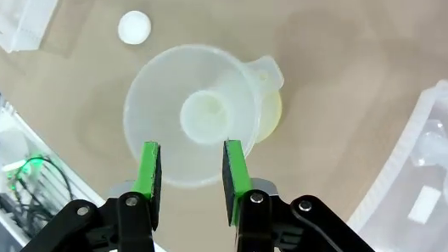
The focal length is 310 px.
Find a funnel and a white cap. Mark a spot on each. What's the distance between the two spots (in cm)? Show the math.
Funnel: pixel (196, 98), depth ≈ 26.1 cm
White cap: pixel (133, 26), depth ≈ 47.4 cm
Gap across the image ≈ 13.3 cm
Depth gap = 47.4 - 26.1 = 21.3 cm
Total distance = sqrt(gap across the image^2 + depth gap^2) = sqrt(13.3^2 + 21.3^2) = 25.1 cm
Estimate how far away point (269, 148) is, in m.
0.40
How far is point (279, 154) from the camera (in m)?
0.39
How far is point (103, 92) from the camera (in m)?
0.51
